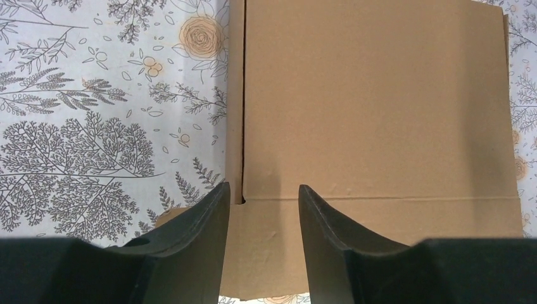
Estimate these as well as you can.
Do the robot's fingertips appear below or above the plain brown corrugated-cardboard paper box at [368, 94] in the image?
Below.

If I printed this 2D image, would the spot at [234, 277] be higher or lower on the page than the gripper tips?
Lower.

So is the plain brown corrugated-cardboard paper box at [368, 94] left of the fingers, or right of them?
right

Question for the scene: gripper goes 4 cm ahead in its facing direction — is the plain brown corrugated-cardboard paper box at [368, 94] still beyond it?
Yes.

